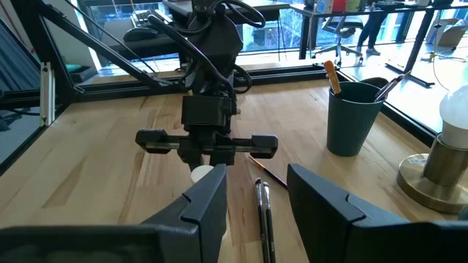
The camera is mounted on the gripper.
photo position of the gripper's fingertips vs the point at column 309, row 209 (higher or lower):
Higher.
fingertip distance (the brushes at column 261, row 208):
22.0 cm.
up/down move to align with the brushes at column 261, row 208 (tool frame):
14.9 cm down.
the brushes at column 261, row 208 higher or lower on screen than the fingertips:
Lower.
